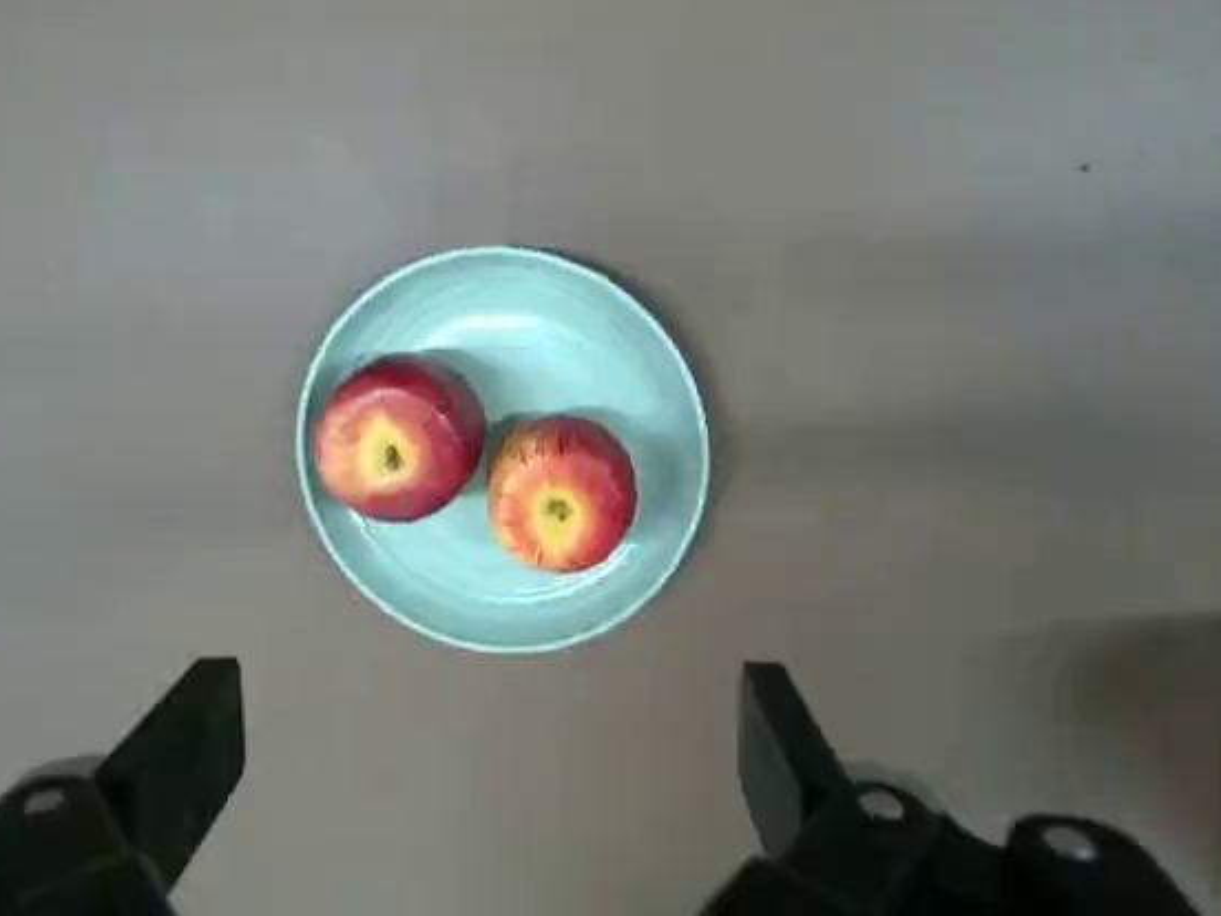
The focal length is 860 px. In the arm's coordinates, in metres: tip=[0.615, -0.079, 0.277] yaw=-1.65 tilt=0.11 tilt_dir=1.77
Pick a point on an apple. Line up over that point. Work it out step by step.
Apple: pixel (565, 474)
Spot straight below the gripper: (588, 429)
Gap right in the picture: about -0.009 m
Gap up in the picture: about -0.017 m
Picture right, in the arm's axes = (cos(yaw), sin(yaw)) = (cos(-1.65), sin(-1.65)) = (-0.079, -0.997)
Picture up, in the arm's axes = (-sin(yaw), cos(yaw)) = (0.997, -0.079)
Move = gap right * picture right + gap up * picture up = -0.009 * (-0.079, -0.997) + (-0.017) * (0.997, -0.079) = (-0.016, 0.010) m
New position = tip + move = (0.615, -0.079) + (-0.016, 0.010) = (0.599, -0.069) m
Distance to move = sqrt((-0.016)^2 + 0.010^2) = 0.019 m
Lined up to begin with (within 0.02 m)? 0.019 < 0.02, so yes
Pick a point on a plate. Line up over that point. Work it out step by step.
Plate: pixel (545, 335)
Spot straight below the gripper: (588, 429)
Gap right in the picture: about -0.024 m
Gap up in the picture: about 0.038 m
Picture right, in the arm's axes = (cos(yaw), sin(yaw)) = (cos(-1.65), sin(-1.65)) = (-0.079, -0.997)
Picture up, in the arm's axes = (-sin(yaw), cos(yaw)) = (0.997, -0.079)
Move = gap right * picture right + gap up * picture up = -0.024 * (-0.079, -0.997) + 0.038 * (0.997, -0.079) = (0.040, 0.021) m
New position = tip + move = (0.615, -0.079) + (0.040, 0.021) = (0.655, -0.058) m
Distance to move = sqrt(0.040^2 + 0.021^2) = 0.045 m
Lined up to begin with (within 0.02 m)? 0.045 >= 0.02, so no
